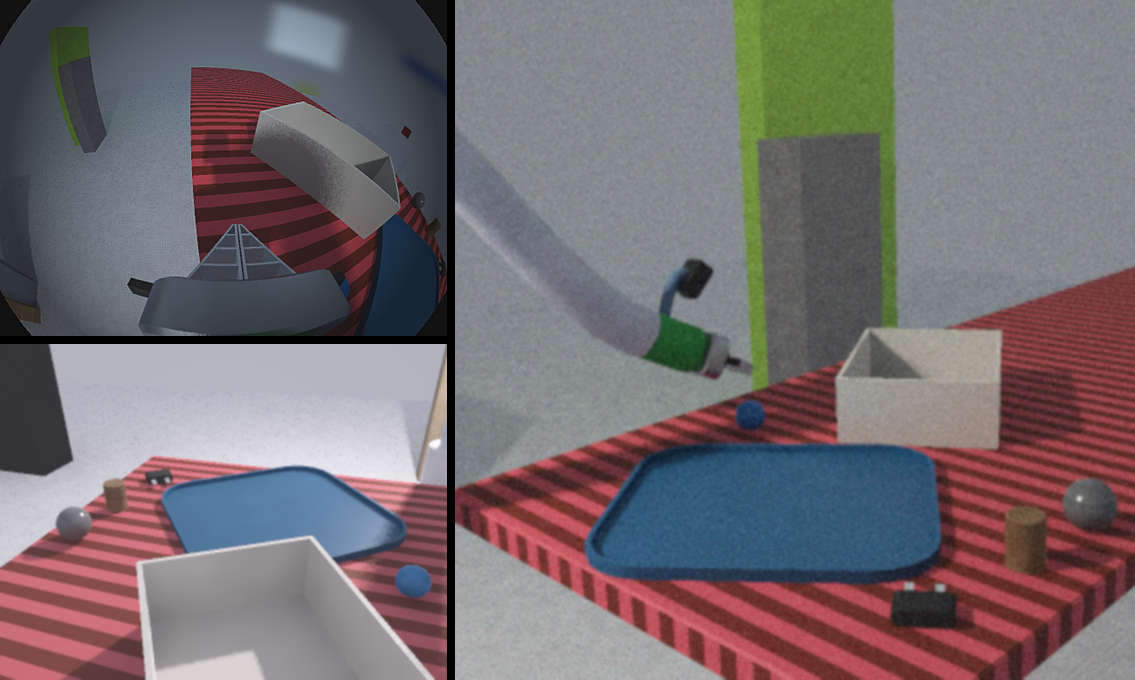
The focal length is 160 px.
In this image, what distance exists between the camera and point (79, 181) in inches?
39.82

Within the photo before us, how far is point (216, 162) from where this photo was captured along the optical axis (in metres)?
0.220

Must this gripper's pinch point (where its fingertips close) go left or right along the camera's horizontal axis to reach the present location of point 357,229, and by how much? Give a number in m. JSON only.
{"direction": "right", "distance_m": 0.165}

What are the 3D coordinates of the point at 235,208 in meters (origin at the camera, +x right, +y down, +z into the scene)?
(0.013, 0.044, 0.167)

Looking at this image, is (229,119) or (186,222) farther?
(186,222)

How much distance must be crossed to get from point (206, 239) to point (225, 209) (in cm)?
4.0

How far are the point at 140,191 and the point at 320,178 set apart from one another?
1.165 meters

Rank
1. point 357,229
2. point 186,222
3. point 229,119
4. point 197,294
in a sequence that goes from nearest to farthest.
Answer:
1. point 197,294
2. point 357,229
3. point 229,119
4. point 186,222

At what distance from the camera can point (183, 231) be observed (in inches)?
34.78

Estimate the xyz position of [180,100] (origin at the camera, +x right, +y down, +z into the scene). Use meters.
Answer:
(-0.729, -1.165, 2.493)

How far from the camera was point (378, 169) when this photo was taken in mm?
204

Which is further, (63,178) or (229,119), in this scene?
(63,178)

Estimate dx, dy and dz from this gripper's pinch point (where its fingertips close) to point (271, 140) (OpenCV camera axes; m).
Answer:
(0.055, -0.083, 0.097)

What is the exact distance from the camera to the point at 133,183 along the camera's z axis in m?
1.095

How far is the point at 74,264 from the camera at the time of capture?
0.542m

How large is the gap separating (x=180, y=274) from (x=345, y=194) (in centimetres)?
84.6

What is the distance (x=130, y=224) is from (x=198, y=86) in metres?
0.896

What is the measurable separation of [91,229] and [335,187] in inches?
49.36

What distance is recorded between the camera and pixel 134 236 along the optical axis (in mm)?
801

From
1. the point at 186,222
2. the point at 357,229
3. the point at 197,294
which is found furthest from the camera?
the point at 186,222

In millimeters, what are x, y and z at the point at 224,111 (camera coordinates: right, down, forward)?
(3, -133, 358)

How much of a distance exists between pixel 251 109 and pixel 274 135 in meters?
0.216

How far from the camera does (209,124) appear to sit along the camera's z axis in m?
0.301

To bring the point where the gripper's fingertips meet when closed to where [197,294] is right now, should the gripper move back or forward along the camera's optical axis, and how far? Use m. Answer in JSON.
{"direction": "back", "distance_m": 0.071}

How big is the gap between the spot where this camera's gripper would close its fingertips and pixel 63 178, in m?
1.820

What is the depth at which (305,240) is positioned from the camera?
14.1cm
